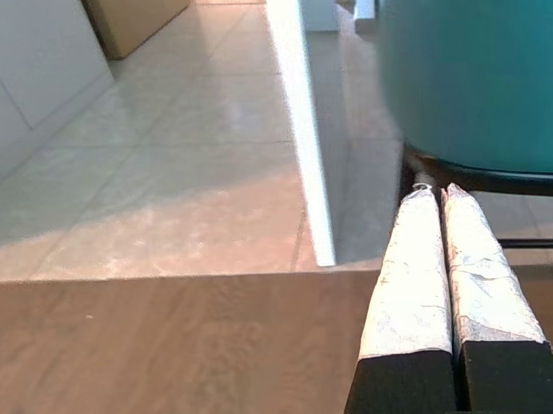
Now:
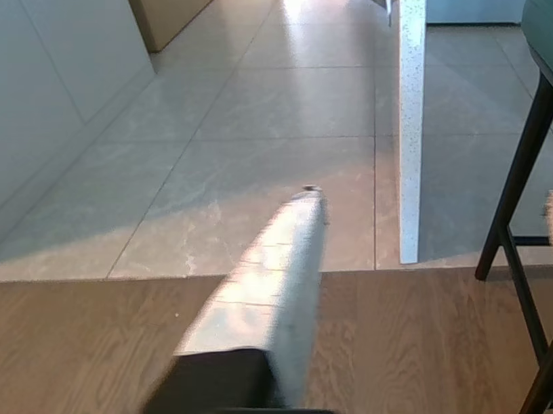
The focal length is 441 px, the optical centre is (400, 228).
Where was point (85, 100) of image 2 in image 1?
[31, 106]
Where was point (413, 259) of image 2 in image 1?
[330, 261]
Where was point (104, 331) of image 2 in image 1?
[14, 332]
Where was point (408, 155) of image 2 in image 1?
[307, 158]
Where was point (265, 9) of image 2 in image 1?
[237, 16]
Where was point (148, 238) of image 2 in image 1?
[75, 241]
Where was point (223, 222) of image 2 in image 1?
[152, 226]
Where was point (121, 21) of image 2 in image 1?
[74, 29]
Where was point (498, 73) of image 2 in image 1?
hidden
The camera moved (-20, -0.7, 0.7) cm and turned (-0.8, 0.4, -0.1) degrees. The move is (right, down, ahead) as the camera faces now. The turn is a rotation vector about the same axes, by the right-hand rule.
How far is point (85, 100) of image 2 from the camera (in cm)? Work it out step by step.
Match in image 1: (31, 106)
Lens distortion: too large to triangulate
Estimated depth ~ 138.0 cm
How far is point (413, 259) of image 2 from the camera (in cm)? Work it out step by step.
Match in image 1: (330, 261)
Lens distortion: small
Without the rotation = (330, 261) rotated by (0.8, -0.4, 0.1) degrees = (327, 255)
Parallax in x = 327 - 413 = -86 px
Pixels from centre = 327 - 400 = -73 px
Depth = (focal length * move right - pixels from centre * move ahead) / parallax = (441 * (-20) - (-73) * 0.7) / (-86) = (-8820 - (-51.1)) / (-86) = -8768.9 / (-86) = 102.0 cm
